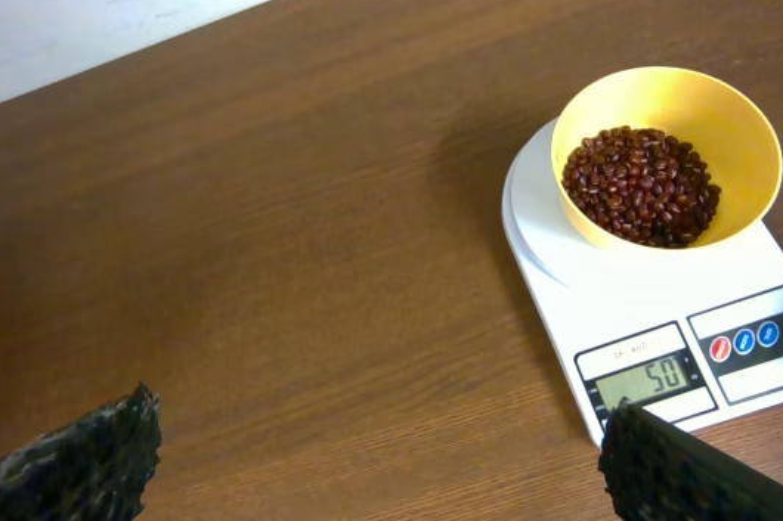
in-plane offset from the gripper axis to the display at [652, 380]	right: 16 centimetres and down: 12 centimetres
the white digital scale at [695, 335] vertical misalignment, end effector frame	down: 10 centimetres
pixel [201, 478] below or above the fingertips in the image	below
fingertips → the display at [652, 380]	26 centimetres
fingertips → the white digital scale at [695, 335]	27 centimetres
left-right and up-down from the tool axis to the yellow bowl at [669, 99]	right: 18 centimetres and up: 3 centimetres
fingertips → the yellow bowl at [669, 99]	30 centimetres
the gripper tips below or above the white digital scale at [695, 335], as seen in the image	below
